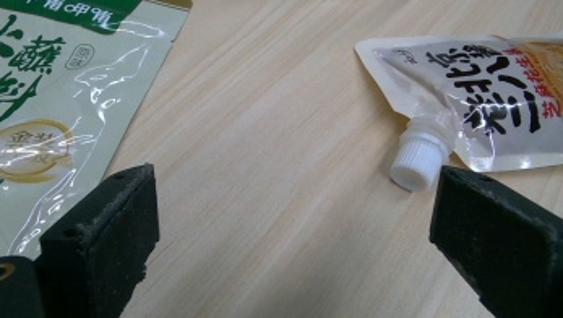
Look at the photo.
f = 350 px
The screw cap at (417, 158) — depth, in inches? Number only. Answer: 5.6
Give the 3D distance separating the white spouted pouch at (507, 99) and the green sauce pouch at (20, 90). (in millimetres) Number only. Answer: 216
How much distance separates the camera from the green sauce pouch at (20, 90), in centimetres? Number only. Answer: 14.5
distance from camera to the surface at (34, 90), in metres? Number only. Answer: 0.147
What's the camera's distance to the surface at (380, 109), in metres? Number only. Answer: 0.176
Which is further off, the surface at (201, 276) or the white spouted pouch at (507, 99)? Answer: white spouted pouch at (507, 99)
